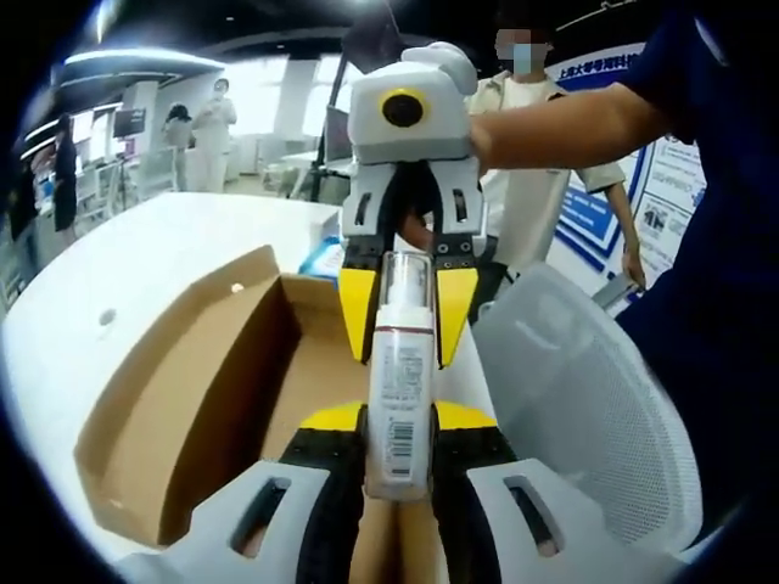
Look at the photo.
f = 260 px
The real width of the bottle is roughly 26 millimeters.
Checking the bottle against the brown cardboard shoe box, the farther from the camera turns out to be the brown cardboard shoe box.
